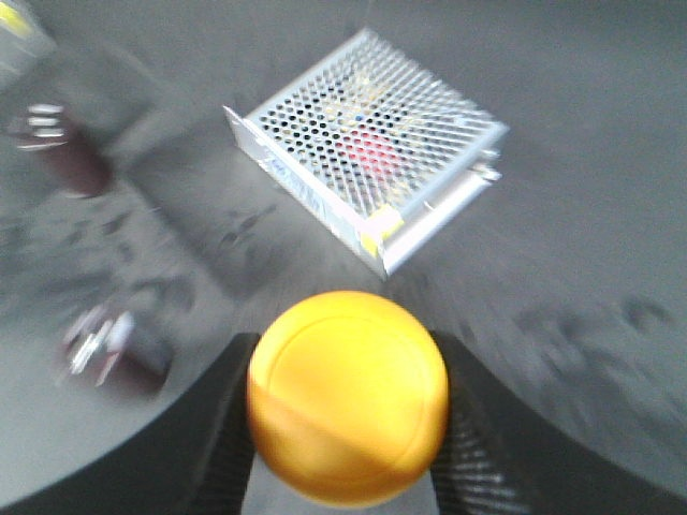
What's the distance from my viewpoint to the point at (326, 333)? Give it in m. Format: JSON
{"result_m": 0.103}
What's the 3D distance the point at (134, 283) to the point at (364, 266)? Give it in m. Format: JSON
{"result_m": 0.129}
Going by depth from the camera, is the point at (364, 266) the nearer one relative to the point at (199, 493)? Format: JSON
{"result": false}
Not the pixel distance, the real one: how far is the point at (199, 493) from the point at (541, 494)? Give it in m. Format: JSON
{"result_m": 0.041}
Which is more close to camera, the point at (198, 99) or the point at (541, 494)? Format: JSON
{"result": "point at (541, 494)"}
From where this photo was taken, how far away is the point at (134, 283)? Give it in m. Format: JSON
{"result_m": 0.298}
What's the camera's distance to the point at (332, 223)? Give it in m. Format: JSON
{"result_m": 0.299}
